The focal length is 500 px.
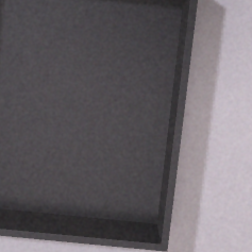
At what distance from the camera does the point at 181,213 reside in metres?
0.354

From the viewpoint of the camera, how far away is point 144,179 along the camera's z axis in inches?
13.61

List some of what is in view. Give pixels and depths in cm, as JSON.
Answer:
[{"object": "tray", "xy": [64, 100], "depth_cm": 33.5}]

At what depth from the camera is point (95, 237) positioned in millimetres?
317

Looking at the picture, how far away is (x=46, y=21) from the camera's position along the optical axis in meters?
0.325

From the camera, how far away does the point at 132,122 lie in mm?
338
